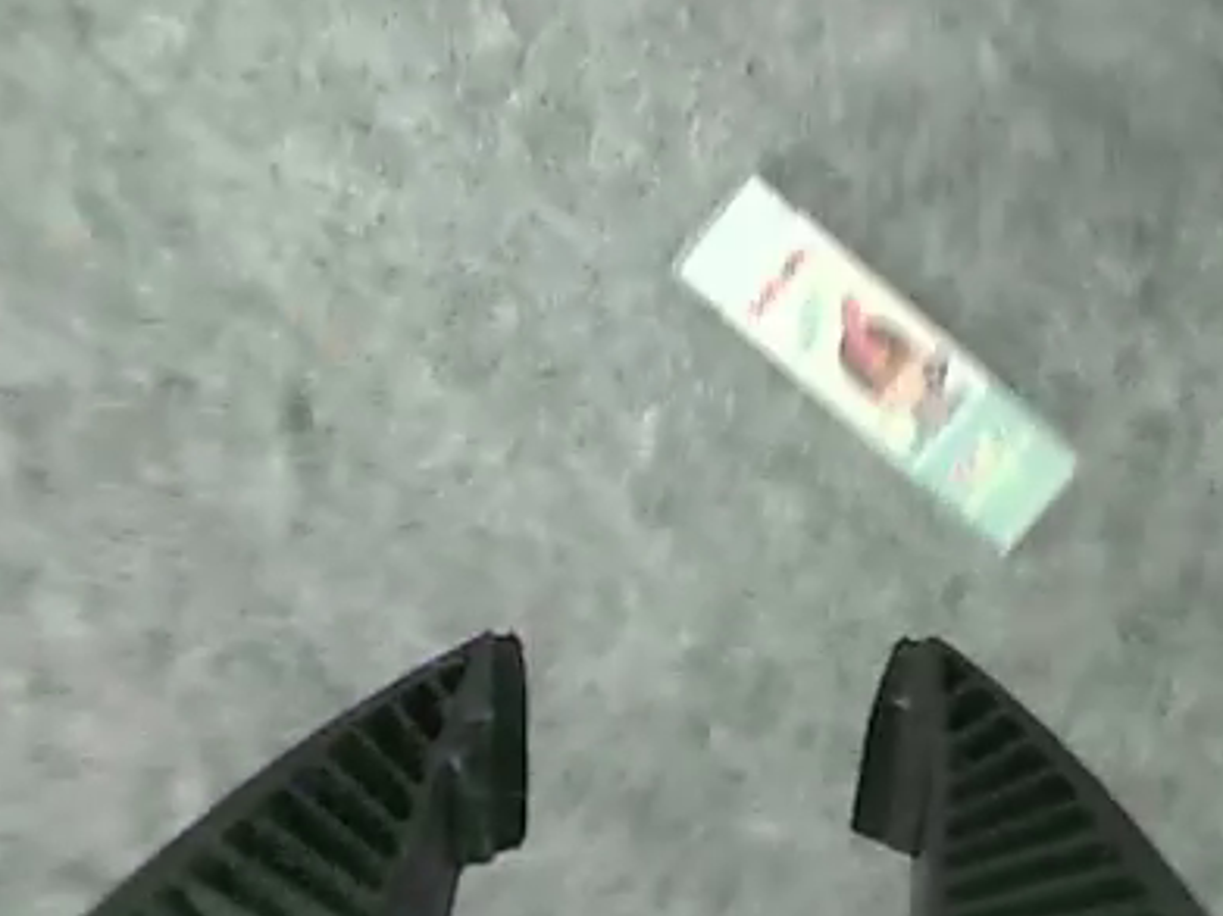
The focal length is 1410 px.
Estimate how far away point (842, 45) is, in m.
0.20
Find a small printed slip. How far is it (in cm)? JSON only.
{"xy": [767, 264], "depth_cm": 19.9}
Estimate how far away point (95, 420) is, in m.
0.20
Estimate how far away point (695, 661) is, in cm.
20.9
